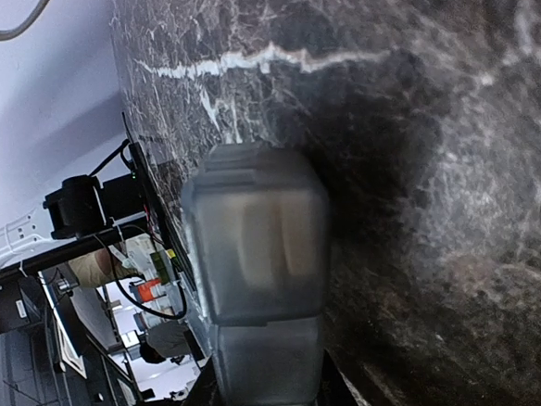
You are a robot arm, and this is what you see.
estimated depth of pixel (x=224, y=153): 6.6 cm
depth of pixel (x=340, y=169): 6.4 cm
pixel (x=39, y=69) depth (from camera): 42.9 cm
3D distance between pixel (x=396, y=366) and pixel (x=224, y=153): 6.4 cm
pixel (x=308, y=127) z-depth: 6.9 cm
pixel (x=277, y=155) depth value: 6.7 cm
estimated depth of pixel (x=396, y=366): 6.6 cm
